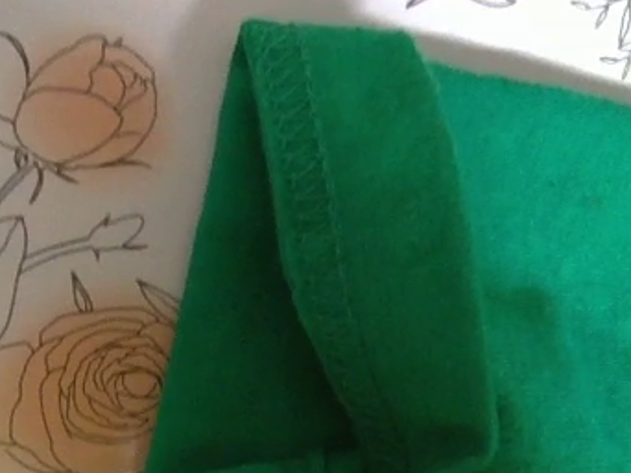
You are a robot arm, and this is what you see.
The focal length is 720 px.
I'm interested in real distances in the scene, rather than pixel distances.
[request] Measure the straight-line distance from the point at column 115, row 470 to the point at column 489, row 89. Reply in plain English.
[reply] The point at column 115, row 470 and the point at column 489, row 89 sit about 8cm from each other.
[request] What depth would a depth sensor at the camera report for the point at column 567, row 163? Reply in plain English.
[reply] From the look of it, the point at column 567, row 163 is 11cm from the camera.
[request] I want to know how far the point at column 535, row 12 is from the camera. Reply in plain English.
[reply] The point at column 535, row 12 is at a depth of 11cm.
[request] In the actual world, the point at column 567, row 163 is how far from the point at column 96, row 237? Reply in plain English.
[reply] The point at column 96, row 237 lies at a distance from the point at column 567, row 163 of about 7cm.
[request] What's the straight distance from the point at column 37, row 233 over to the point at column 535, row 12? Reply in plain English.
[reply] A straight line from the point at column 37, row 233 to the point at column 535, row 12 would be 8cm long.
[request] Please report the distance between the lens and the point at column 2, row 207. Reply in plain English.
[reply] In camera coordinates, the point at column 2, row 207 has a depth of 9cm.
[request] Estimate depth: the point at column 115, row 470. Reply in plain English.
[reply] The z-distance from the camera to the point at column 115, row 470 is 10cm.
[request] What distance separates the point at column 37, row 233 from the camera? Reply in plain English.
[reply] The point at column 37, row 233 is at a depth of 9cm.
